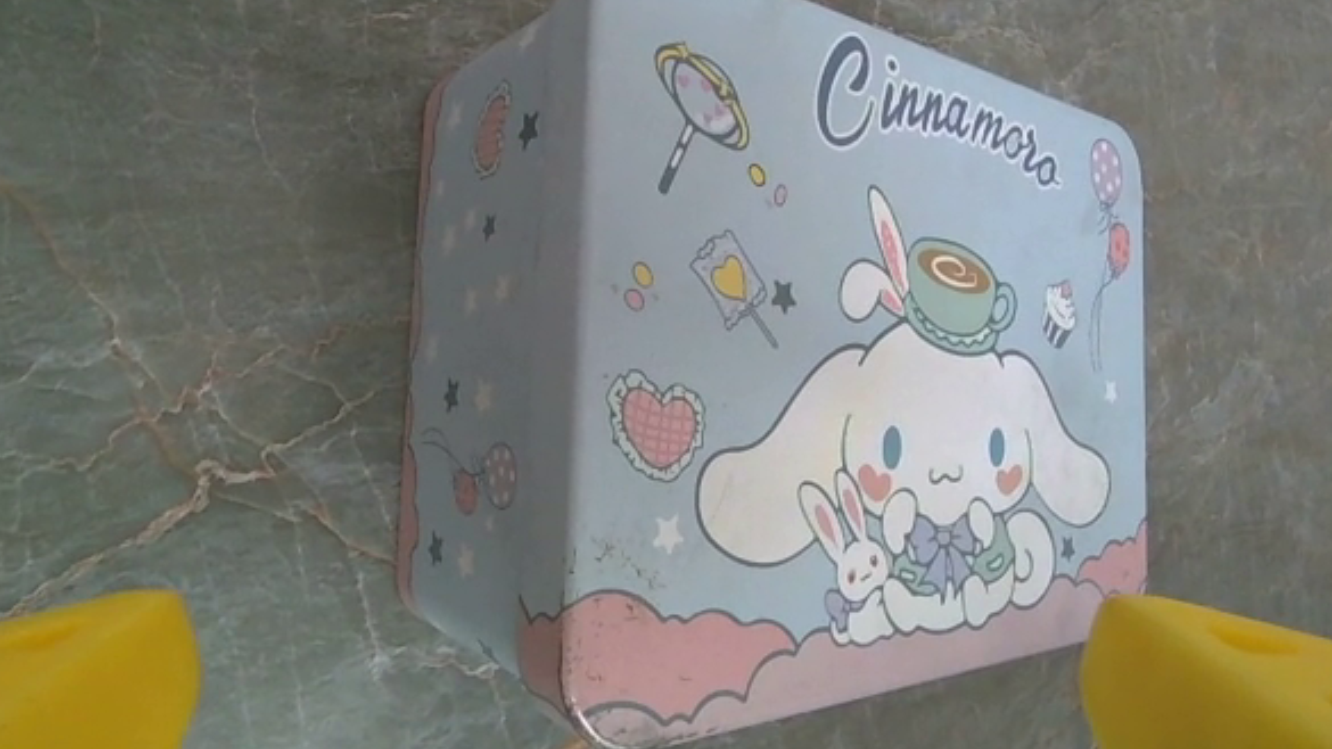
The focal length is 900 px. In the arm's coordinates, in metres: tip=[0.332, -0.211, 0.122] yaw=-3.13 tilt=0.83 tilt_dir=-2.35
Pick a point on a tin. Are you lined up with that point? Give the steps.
Tin: at (820, 326)
Where the gripper would land, going straight down: (312, 518)
Gap right in the picture ≈ 0.067 m
Gap up in the picture ≈ 0.036 m
Picture right, in the arm's axes = (cos(yaw), sin(yaw)) = (cos(-3.13), sin(-3.13)) = (-1.000, -0.012)
Picture up, in the arm's axes = (-sin(yaw), cos(yaw)) = (0.012, -1.000)
Move = gap right * picture right + gap up * picture up = 0.067 * (-1.000, -0.012) + 0.036 * (0.012, -1.000) = (-0.067, -0.037) m
New position = tip + move = (0.332, -0.211) + (-0.067, -0.037) = (0.265, -0.248) m
Length of the move = sqrt((-0.067)^2 + (-0.037)^2) = 0.077 m
Lined up (within 0.02 m)? 0.077 >= 0.02, so no
